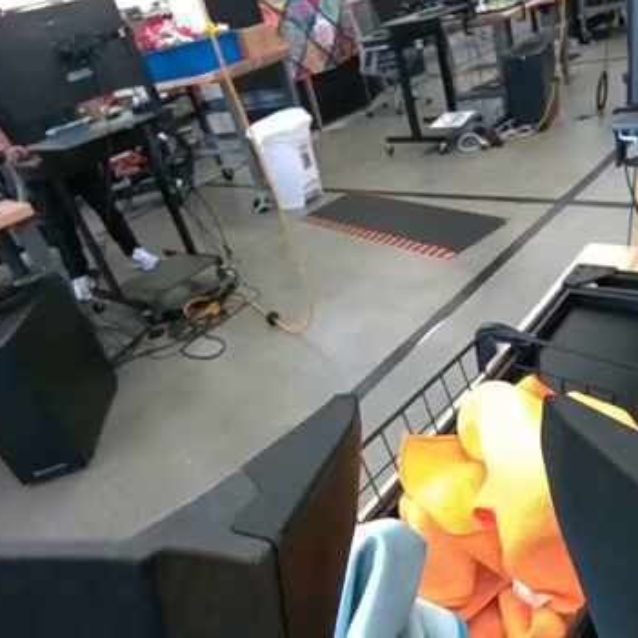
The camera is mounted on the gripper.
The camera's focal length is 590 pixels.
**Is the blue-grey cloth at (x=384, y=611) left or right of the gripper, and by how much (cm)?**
1.8 left

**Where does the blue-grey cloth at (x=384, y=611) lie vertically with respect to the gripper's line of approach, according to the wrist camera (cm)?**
18.3 down

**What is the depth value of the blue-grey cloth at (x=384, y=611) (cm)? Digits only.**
29.2

